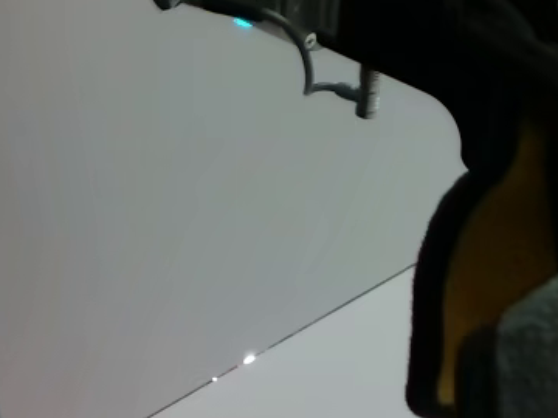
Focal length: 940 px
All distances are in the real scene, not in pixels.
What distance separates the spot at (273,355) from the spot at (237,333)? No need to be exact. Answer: 40mm
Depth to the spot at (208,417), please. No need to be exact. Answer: 807mm
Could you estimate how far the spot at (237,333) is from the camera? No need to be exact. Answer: 847mm
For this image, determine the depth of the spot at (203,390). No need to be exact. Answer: 838mm
